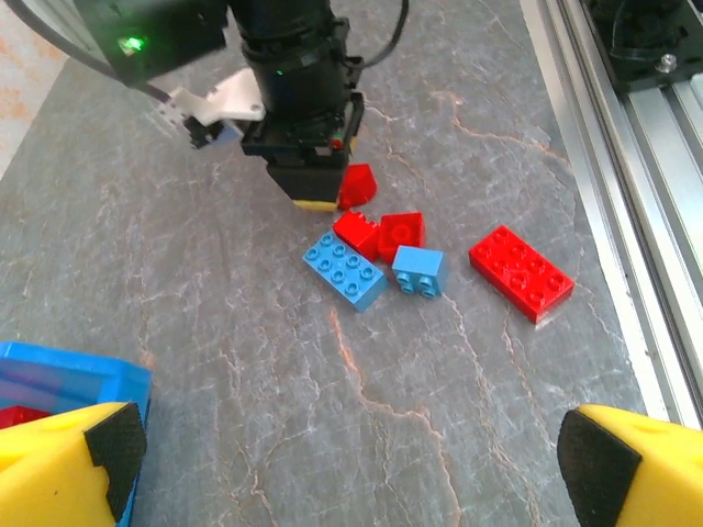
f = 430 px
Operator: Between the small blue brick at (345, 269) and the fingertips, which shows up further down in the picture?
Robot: The fingertips
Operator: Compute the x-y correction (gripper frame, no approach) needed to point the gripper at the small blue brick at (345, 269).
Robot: 5mm to the left and 74mm down
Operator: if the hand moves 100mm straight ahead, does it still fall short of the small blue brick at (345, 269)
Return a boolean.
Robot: True
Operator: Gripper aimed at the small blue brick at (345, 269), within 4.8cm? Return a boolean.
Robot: False
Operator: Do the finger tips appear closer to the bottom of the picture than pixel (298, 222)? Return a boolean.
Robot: True
